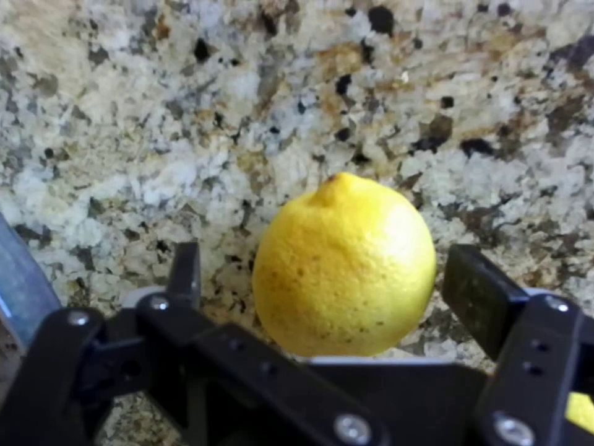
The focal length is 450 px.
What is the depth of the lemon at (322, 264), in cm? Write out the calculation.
True size ≈ 6.1 cm
Endpoints: (253, 264), (436, 264)
Size in pixels = 436 - 253 = 183 px
Distance = focal length * true size / size in pixels = 450 * 6.1 / 183 = 15.0 cm
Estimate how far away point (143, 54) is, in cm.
18.8
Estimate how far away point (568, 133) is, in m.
0.173
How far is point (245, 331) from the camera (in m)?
0.097
